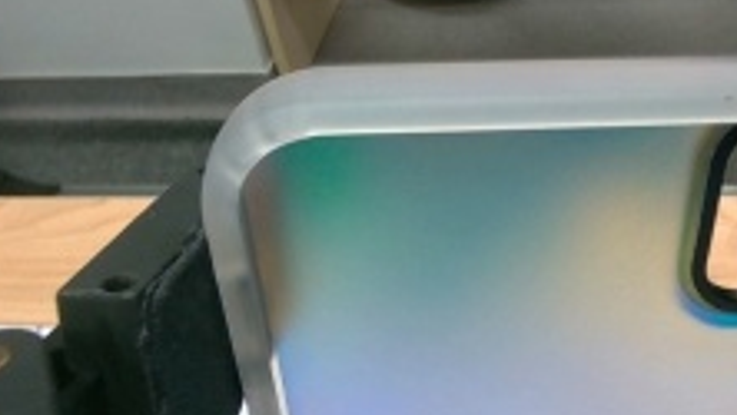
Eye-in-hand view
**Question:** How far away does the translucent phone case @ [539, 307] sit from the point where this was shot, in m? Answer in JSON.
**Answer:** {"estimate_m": 0.078}

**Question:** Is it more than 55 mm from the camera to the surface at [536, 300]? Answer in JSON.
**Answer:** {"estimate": true}

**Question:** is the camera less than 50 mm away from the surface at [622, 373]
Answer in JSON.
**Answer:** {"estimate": false}

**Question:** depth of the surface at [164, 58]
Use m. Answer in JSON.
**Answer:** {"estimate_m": 1.534}

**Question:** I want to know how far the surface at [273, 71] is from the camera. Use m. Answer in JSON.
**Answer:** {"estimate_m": 1.515}

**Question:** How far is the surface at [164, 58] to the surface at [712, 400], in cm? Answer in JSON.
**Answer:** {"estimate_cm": 155.4}

